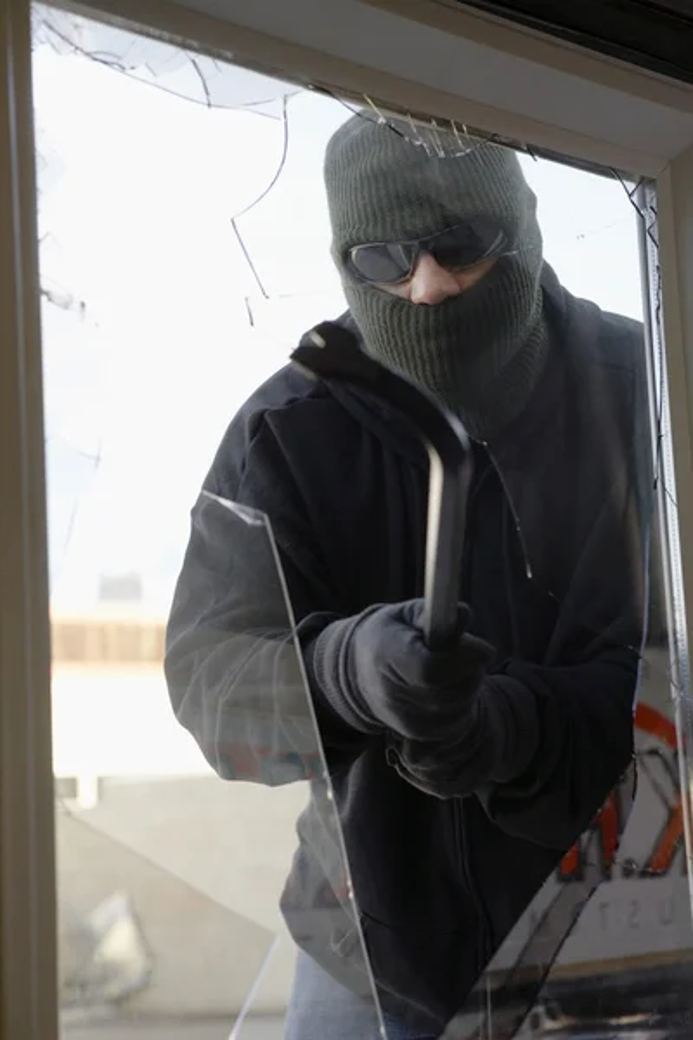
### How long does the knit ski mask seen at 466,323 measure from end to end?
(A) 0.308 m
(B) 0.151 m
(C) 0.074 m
A

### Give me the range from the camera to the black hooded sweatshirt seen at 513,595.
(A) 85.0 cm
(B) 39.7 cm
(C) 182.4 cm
C

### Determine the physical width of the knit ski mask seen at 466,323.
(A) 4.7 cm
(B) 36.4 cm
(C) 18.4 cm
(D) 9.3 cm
C

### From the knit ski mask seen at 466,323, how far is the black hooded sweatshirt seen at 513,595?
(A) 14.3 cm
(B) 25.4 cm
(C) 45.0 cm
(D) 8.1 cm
B

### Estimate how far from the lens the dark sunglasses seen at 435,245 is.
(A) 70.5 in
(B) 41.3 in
A

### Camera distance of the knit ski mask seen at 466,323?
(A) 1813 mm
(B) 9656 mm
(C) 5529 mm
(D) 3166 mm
A

